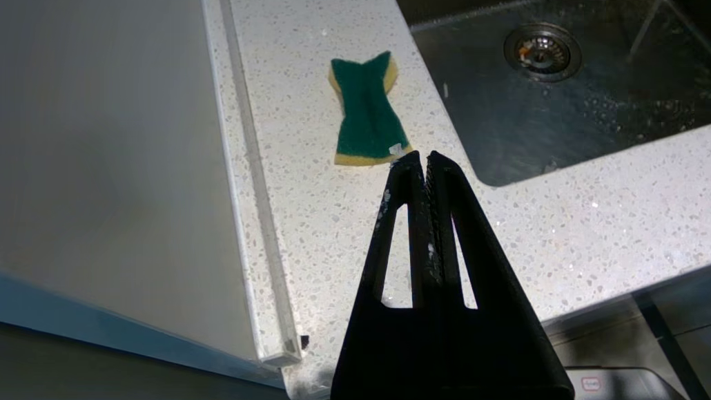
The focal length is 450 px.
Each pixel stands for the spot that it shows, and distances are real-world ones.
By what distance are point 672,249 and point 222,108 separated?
340mm

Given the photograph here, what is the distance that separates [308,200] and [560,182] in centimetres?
19.8

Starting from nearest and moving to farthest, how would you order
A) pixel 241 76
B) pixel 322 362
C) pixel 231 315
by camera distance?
pixel 231 315 → pixel 322 362 → pixel 241 76

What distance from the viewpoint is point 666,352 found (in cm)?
90.3

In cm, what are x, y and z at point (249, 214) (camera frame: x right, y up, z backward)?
(-7.1, -1.0, -30.8)

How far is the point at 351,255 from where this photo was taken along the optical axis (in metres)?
0.33

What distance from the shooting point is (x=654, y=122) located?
58.3 cm

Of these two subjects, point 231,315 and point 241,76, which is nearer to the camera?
point 231,315

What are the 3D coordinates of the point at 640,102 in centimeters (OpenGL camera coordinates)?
(40.1, 13.7, -59.8)

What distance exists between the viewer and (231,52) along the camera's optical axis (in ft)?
1.26

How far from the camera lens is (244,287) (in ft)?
0.92

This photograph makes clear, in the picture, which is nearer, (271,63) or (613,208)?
(613,208)

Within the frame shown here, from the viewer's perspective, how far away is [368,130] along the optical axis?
1.169 ft

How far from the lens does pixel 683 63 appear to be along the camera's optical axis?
24.45 inches

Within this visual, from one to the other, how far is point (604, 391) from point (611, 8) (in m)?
0.68

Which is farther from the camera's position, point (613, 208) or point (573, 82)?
point (573, 82)

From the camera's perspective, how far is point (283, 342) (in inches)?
10.73

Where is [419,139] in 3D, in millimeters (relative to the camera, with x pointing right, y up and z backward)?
(53, 49, -367)

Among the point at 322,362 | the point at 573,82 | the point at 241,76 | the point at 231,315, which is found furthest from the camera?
the point at 573,82

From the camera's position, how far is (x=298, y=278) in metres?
0.32

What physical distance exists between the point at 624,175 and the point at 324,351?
0.26 metres

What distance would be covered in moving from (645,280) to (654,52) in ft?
1.67

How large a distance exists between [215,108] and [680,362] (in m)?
1.03
